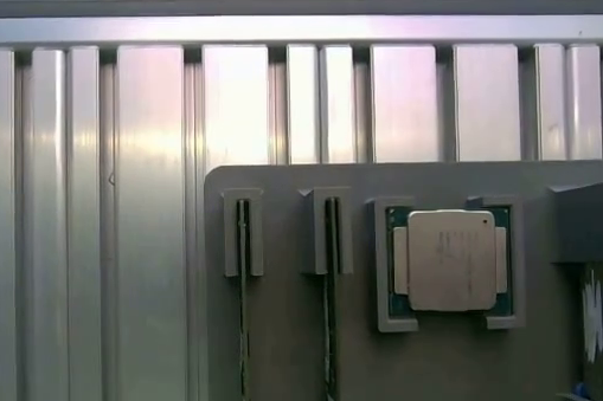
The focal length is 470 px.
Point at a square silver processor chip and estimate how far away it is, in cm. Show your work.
Position in the image: (453, 277)
Edge pixels: (450, 210), (454, 311)
Size in pixels = sqrt((454 - 450)**2 + (311 - 210)**2) = 101 px
True size ~ 4.3 cm
Distance = focal length * true size / size in pixels = 470 * 4.3 / 101 = 20.0 cm
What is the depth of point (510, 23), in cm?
22.2
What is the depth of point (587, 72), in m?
0.22
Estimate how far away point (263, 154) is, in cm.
21.8
